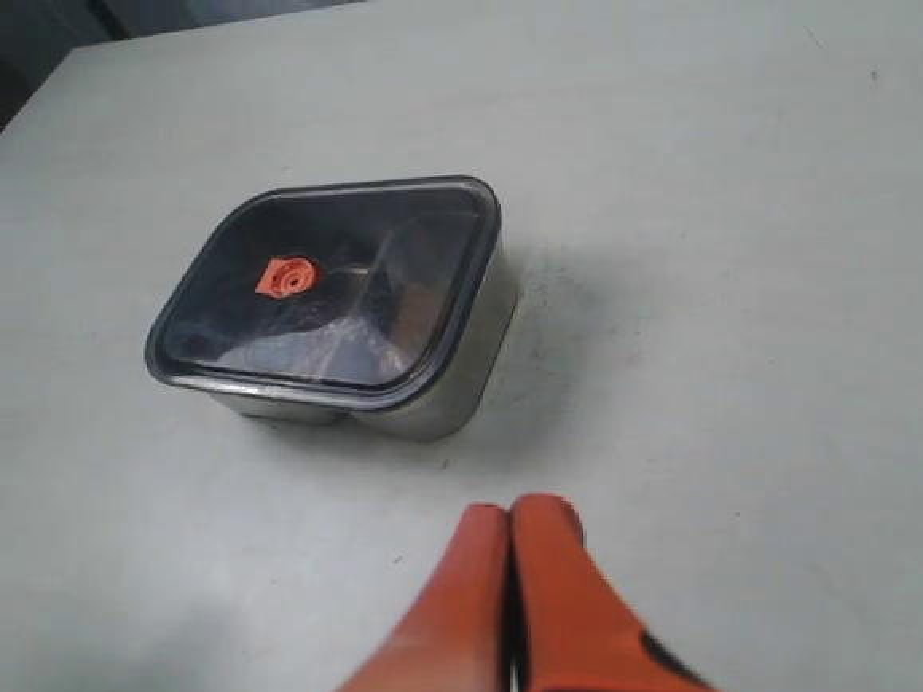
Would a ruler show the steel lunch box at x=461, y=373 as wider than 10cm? yes
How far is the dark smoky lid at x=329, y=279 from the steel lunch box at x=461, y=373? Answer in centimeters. 10.6cm
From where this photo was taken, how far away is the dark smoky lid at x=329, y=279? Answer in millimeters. 467mm
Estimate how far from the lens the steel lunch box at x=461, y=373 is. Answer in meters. 0.426m
